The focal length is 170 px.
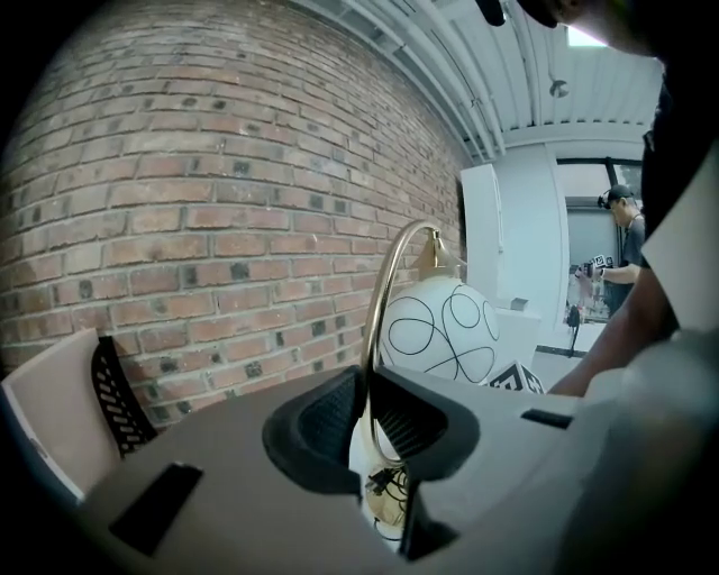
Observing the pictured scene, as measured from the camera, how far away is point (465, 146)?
59.92 inches

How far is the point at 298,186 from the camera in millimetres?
388

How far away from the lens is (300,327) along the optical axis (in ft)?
1.407

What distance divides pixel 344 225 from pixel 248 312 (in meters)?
0.355

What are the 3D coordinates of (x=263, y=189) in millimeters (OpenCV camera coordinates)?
(-230, -227, 332)

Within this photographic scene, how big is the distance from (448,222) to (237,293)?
4.056ft

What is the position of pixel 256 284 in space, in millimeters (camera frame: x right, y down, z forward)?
(-239, -3, 349)

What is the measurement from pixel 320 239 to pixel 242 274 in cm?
22.0

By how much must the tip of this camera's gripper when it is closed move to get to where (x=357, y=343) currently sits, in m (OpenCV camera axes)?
(-0.022, 0.147, 0.464)

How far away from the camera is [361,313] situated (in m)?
0.575

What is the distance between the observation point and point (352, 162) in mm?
491

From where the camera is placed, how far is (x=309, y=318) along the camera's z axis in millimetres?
445

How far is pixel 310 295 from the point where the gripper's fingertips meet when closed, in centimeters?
36.6

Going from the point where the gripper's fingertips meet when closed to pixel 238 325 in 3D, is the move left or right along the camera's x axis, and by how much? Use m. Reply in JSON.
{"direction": "left", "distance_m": 0.282}

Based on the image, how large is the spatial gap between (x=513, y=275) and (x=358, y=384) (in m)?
2.508

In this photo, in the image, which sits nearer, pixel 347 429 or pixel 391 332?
pixel 347 429

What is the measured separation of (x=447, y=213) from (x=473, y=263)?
1.427 feet

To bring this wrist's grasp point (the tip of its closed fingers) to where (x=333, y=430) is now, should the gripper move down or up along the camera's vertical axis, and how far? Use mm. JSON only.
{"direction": "down", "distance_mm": 23}

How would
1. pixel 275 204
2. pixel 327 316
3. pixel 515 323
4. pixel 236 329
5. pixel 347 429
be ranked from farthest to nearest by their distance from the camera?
pixel 515 323, pixel 327 316, pixel 275 204, pixel 236 329, pixel 347 429

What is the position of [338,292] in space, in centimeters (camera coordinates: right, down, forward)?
(-6.9, 2.0, 50.5)

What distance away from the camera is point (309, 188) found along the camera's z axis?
40.9 centimetres

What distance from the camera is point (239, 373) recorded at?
323 millimetres

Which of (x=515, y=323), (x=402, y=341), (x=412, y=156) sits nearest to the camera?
(x=402, y=341)

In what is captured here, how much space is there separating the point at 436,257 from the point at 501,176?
2682mm

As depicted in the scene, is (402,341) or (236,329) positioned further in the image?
(236,329)

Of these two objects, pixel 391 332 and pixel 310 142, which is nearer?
pixel 391 332

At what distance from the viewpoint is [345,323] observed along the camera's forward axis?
53.1 centimetres
